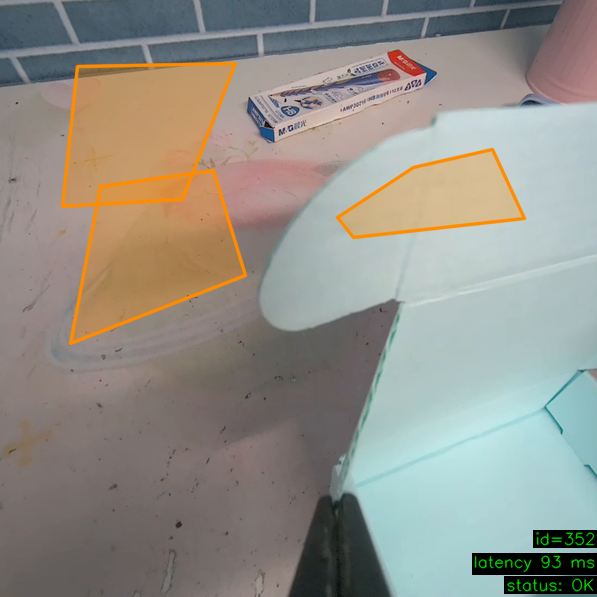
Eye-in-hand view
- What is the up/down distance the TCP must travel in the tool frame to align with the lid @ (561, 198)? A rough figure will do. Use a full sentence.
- To bring the jaws onto the lid @ (561, 198) vertically in the wrist view, the gripper should travel 7 centimeters up.
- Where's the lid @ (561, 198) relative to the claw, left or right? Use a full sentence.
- The lid @ (561, 198) lies to the gripper's right.
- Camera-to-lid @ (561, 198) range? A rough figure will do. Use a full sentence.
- The range from the camera to the lid @ (561, 198) is 8 centimeters.
